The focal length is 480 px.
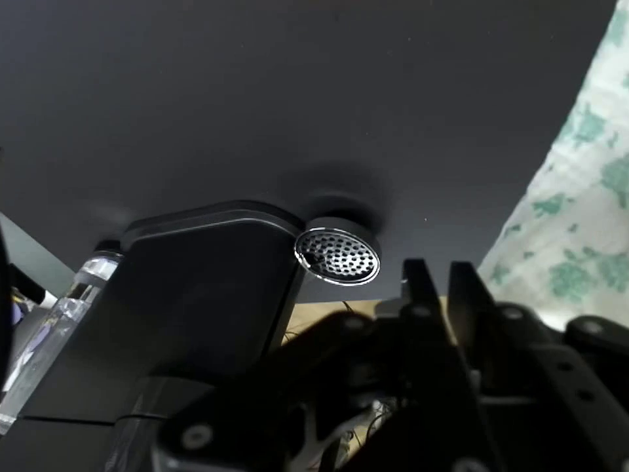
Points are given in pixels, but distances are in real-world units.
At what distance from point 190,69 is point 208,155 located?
95 mm

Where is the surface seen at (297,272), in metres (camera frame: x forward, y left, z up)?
(0.523, 0.018, -0.039)

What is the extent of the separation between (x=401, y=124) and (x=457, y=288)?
260 mm

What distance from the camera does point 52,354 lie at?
59.2 centimetres

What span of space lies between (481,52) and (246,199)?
11.07 inches

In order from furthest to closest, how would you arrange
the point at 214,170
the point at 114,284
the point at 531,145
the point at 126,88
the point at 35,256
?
the point at 35,256
the point at 114,284
the point at 214,170
the point at 126,88
the point at 531,145

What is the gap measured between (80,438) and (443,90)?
1.353ft

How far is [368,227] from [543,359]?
40.5 centimetres

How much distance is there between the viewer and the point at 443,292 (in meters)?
0.548

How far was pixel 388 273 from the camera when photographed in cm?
55.0

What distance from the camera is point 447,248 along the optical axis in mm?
490

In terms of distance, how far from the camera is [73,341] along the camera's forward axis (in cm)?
52.5

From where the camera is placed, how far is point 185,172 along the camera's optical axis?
1.677 ft

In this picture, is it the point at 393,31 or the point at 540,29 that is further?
the point at 393,31

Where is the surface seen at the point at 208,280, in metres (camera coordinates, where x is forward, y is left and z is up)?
(0.496, 0.107, -0.045)

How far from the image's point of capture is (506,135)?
1.221 feet

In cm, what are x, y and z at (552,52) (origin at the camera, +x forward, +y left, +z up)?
(31.5, -16.1, 12.4)

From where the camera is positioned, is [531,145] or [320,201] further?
[320,201]

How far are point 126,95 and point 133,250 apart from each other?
0.211 metres

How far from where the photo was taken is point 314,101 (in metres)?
0.399

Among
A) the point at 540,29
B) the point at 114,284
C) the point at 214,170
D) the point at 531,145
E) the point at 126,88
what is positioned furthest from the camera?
the point at 114,284

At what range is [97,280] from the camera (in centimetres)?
64.2

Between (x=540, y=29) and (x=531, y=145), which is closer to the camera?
(x=540, y=29)
